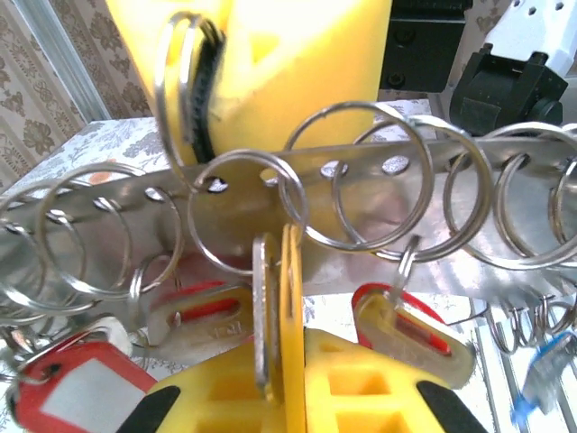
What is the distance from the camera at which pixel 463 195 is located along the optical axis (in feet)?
0.278

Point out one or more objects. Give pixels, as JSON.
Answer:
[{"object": "yellow-headed key", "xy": [290, 280]}]

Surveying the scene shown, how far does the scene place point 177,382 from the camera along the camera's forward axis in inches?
2.52

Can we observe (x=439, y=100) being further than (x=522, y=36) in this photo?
Yes

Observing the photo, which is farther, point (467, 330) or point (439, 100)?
point (439, 100)

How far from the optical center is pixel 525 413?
23.6 cm

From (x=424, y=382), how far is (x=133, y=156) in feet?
2.117

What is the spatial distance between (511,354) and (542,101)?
217 millimetres

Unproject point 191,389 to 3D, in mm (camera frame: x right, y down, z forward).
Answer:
(-18, 31, 62)

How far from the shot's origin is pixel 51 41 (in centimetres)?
70.5

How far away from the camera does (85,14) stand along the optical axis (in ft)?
2.227

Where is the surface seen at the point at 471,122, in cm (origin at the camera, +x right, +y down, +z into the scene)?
(17.0, -9.0, 33.1)

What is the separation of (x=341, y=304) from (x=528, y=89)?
9.66 inches

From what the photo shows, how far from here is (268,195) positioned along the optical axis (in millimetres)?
87

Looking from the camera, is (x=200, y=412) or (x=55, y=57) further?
(x=55, y=57)

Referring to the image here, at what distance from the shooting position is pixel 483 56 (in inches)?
12.40

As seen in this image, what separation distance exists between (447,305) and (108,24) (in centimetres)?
77.1

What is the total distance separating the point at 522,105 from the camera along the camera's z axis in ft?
0.976
